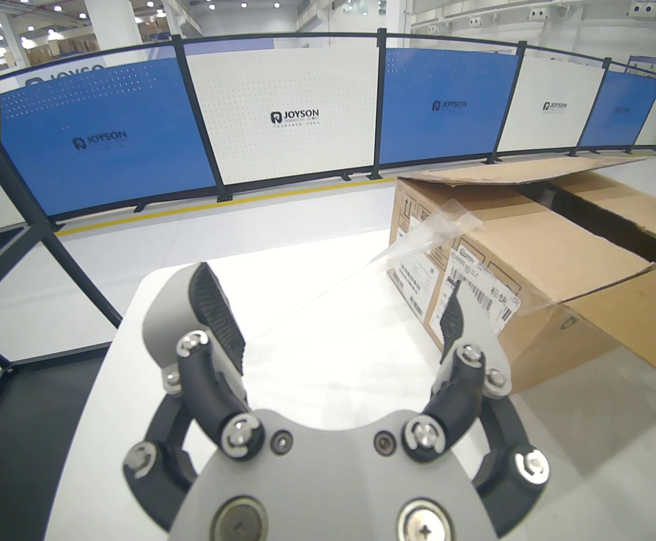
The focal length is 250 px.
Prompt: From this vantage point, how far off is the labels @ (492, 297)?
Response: 0.20 metres

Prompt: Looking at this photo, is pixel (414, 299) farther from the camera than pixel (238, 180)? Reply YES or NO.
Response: NO

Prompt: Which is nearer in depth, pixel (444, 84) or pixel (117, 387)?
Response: pixel (117, 387)

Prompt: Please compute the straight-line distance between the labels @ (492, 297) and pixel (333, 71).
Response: 2.35 metres

